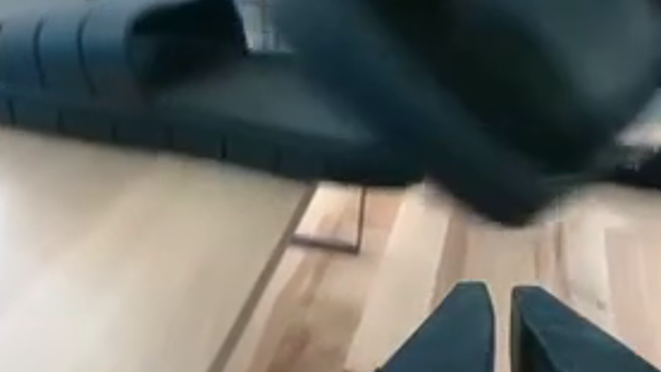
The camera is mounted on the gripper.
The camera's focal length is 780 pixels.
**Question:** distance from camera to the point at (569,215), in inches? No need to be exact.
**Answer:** 26in

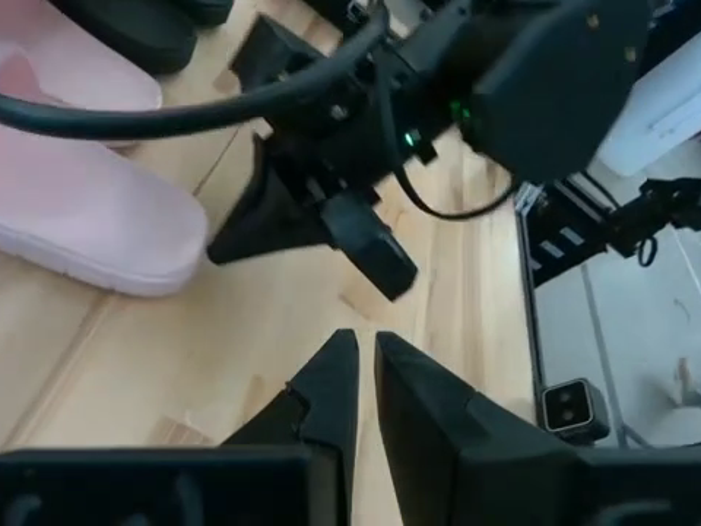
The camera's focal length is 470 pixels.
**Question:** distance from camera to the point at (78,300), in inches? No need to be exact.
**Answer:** 10in

